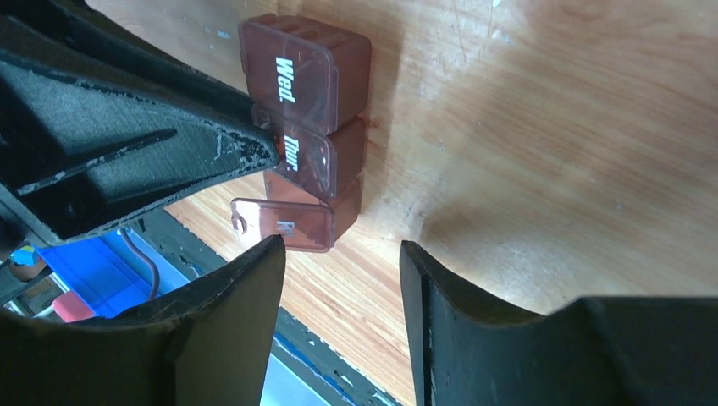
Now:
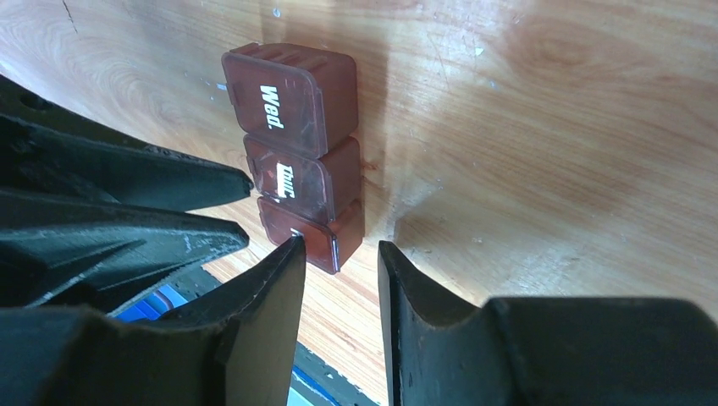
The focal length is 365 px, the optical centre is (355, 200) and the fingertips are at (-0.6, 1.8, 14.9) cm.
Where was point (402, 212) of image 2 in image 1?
[399, 173]
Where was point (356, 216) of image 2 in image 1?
[357, 188]
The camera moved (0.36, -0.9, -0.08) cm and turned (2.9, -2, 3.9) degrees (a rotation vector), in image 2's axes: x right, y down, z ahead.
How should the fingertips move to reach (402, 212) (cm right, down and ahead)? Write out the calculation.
In image 1: (399, 173)
Lens distortion: small
Without the rotation = (399, 173) rotated by (-2.9, 2, -3.9) degrees = (411, 188)
Parallax in y = 188 - 212 = -24 px
Pixels from centre = 188 - 200 = -12 px
Depth = (focal length · move down - pixels from centre · move ahead) / parallax = (365 · (-0.9) - (-12) · (-0.08)) / (-24) = (-328.5 - 0.96) / (-24) = -329.46 / (-24) = 13.7 cm
Right of the camera = (x - centre x) · depth / focal length = (402 - 355) · 13.7 / 365 = 1.8 cm
Down from the camera = (y - centre y) · depth / focal length = (212 - 200) · 13.7 / 365 = 0.5 cm
From the fingertips = (right, down, depth) - fingertips = (1.8, 0.5, 13.7) - (-0.6, 1.8, 14.9) = (2.4, -1.3, -1.2) cm
Between the fingers? maybe
